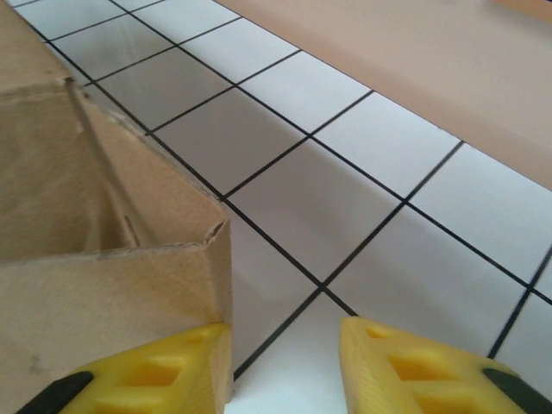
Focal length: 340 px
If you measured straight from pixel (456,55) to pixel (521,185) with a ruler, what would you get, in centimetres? Estimated: 12.1 centimetres.
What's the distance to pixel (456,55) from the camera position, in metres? I'd estimate 0.282 metres.
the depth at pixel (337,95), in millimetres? I'd estimate 338 millimetres.
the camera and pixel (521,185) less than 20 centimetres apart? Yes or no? No.
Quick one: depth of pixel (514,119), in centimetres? It's 27.8 centimetres away.
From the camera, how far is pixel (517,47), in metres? 0.251 metres or so.
